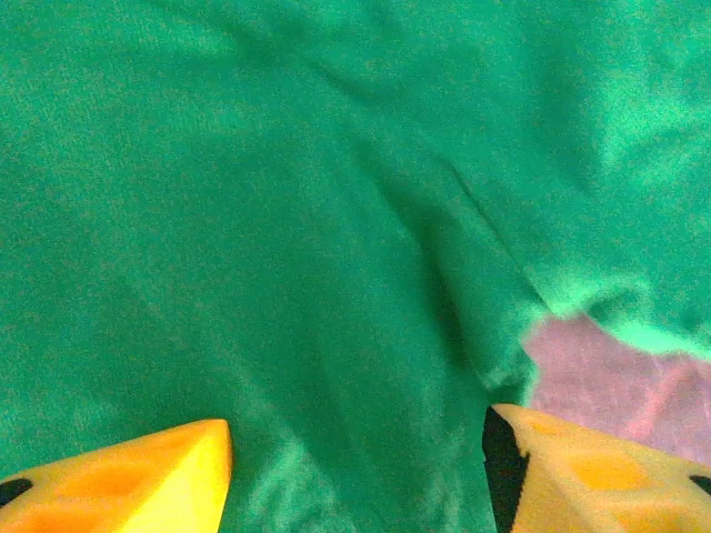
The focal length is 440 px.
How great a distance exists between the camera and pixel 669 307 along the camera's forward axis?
112mm

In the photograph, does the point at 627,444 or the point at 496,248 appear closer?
the point at 627,444

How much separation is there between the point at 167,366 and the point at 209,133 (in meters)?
0.050

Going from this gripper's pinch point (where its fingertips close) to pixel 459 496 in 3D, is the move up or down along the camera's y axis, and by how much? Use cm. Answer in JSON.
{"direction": "down", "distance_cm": 2.3}

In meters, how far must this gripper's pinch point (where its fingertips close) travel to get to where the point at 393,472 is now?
0.021

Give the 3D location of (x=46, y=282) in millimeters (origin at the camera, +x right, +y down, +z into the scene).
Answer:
(-61, 3, 86)

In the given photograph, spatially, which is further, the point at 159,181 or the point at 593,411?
the point at 593,411

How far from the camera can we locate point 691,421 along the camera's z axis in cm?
12.6

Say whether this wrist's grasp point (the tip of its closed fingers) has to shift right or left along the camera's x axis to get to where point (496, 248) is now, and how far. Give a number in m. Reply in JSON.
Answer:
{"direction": "right", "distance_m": 0.033}

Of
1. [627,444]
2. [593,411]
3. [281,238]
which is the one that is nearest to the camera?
[627,444]

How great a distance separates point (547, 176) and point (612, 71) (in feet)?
0.092

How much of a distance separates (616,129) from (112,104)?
111 mm

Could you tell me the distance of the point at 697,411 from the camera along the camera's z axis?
12.6cm

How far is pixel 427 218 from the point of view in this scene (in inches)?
3.87

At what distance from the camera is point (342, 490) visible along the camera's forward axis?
10.5cm

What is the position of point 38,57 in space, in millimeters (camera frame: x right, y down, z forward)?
(-57, -39, 80)

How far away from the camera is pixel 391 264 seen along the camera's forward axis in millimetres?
100

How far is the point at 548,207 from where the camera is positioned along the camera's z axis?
0.101m

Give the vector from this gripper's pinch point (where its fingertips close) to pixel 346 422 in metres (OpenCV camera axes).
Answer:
(-0.002, 0.002, 0.009)

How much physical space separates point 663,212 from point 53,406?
0.150m

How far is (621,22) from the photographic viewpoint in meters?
0.099

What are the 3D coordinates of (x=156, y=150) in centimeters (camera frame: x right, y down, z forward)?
(-3.9, -2.3, 8.6)

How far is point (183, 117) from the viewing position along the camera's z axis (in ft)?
0.283

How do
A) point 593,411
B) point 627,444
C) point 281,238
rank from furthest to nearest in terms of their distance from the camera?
point 593,411
point 281,238
point 627,444

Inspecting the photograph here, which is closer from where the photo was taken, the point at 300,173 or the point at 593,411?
the point at 300,173

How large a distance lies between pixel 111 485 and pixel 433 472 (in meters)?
0.070

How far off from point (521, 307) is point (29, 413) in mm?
110
